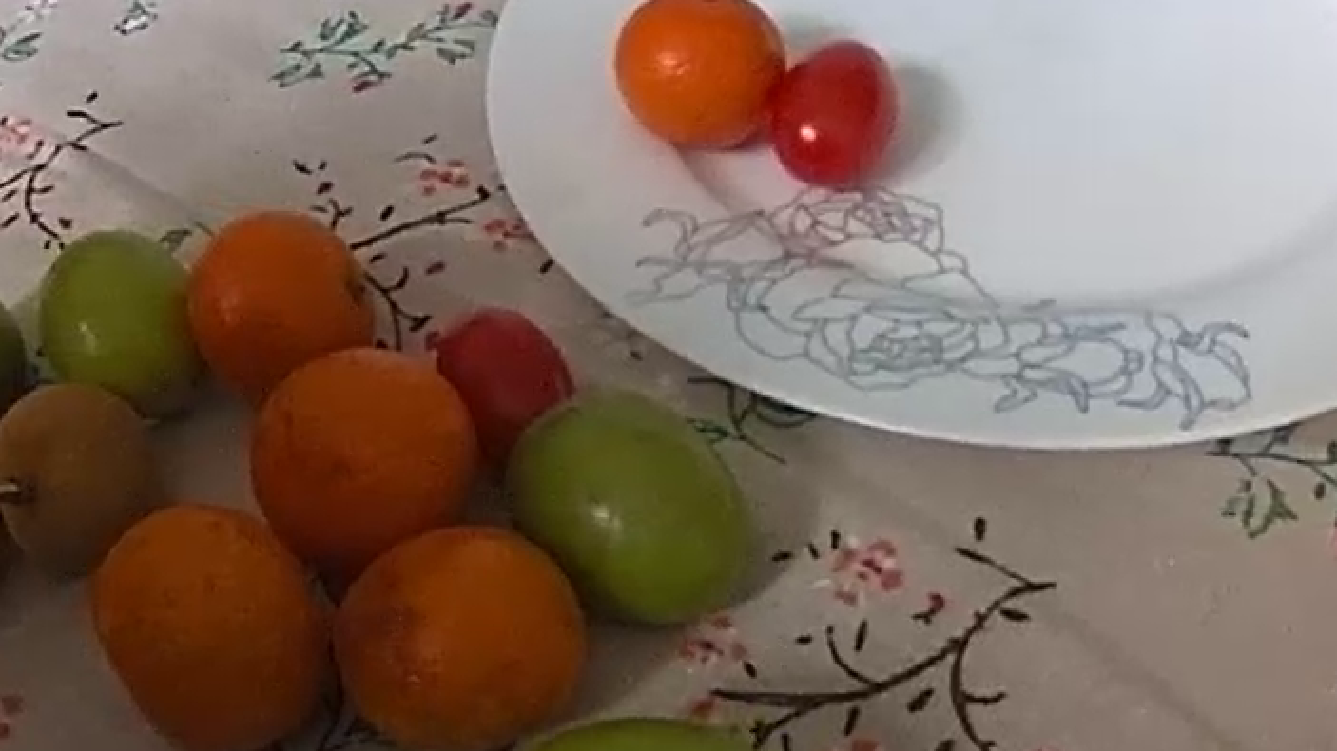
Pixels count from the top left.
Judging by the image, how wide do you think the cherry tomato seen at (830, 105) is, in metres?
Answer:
roughly 0.022 m
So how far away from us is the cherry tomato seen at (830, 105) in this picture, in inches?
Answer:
roughly 9.2 in
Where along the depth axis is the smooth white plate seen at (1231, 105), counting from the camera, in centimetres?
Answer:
roughly 24.1 cm
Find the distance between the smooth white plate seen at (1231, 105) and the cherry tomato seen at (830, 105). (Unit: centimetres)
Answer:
roughly 8.0 cm
